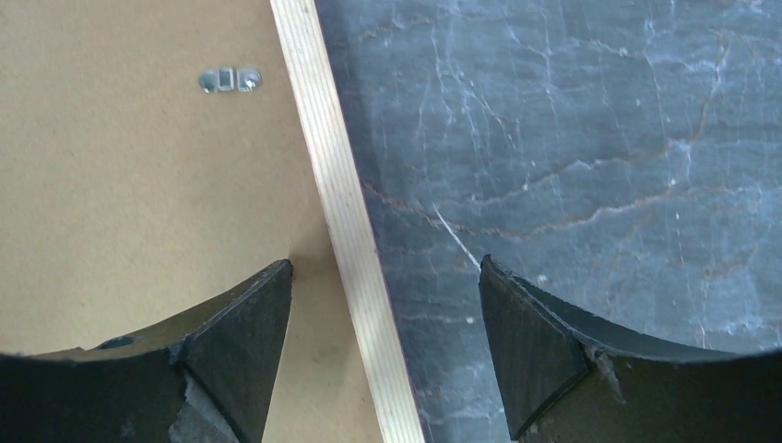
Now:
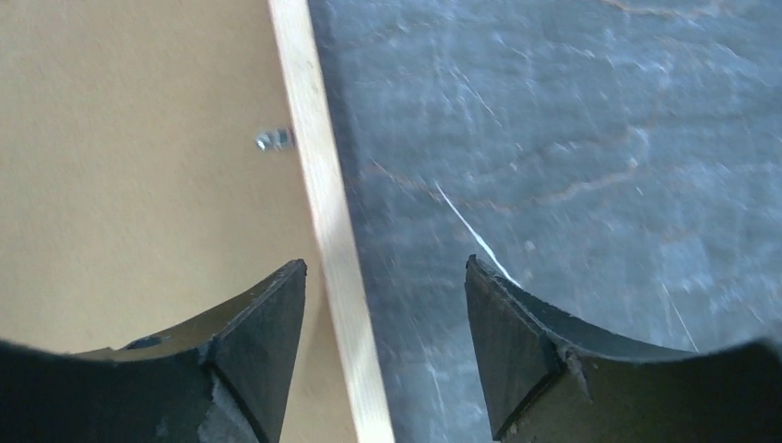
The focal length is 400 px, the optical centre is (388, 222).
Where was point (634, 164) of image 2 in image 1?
[673, 185]
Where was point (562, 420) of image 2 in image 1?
on the gripper
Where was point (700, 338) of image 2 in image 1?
hidden
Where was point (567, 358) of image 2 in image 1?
on the gripper
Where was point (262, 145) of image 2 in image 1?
moved
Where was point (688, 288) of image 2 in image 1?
[732, 332]
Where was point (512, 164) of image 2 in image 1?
[524, 185]
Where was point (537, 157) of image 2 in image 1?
[554, 176]
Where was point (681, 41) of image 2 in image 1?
[742, 34]
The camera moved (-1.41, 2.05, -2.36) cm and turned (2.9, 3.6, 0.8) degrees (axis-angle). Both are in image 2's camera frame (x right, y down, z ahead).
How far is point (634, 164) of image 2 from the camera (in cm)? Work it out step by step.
Same point in image 1: (673, 185)
Lens distortion: small
Without the rotation = (673, 185) rotated by (-2.9, -3.6, -0.8) degrees = (635, 203)
Parallax in y = 203 - 164 = 39 px
Pixels from centre = 203 - 222 = -19 px
Depth = (focal length * move down - pixels from centre * move ahead) / parallax = (400 * 2.05 - (-19) * (-2.36)) / 39 = (820 - 44.84) / 39 = 775.16 / 39 = 19.9 cm
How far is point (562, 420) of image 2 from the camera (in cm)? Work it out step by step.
Same point in image 1: it moves with the camera, so can't triangulate
Depth by eye ≈ 6.7 cm
